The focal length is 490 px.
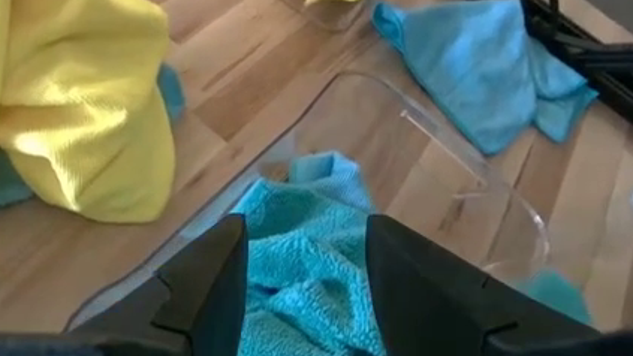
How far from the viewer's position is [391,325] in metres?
0.092

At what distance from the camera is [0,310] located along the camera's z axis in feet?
0.877

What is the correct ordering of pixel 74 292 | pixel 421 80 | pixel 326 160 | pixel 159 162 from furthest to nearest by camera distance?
pixel 421 80 > pixel 326 160 > pixel 159 162 > pixel 74 292

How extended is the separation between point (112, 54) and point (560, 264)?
0.413 metres

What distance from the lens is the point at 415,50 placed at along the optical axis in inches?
19.43

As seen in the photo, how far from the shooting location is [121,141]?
278mm

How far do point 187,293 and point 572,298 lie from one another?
0.390 metres

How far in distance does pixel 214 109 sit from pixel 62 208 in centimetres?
14.1

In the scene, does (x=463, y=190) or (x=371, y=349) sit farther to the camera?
(x=463, y=190)

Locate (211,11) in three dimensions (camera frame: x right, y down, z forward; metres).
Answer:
(-0.098, -0.155, 0.435)

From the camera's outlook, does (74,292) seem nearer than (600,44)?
Yes

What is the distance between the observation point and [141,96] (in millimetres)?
296

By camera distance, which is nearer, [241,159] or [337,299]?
[337,299]

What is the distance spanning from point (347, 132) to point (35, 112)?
25.5cm

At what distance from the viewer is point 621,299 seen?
0.466 m

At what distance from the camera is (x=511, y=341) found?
6.0 cm

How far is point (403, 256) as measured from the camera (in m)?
0.085

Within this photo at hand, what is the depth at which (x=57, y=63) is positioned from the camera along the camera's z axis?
26.5 centimetres

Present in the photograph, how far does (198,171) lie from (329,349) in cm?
16.8

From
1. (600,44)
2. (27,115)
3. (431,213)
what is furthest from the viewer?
(600,44)

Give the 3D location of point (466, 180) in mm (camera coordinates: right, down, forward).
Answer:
(135, 1, 460)

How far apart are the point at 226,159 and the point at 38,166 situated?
0.142m

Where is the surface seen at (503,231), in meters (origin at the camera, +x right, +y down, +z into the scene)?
(0.164, 0.046, 0.449)
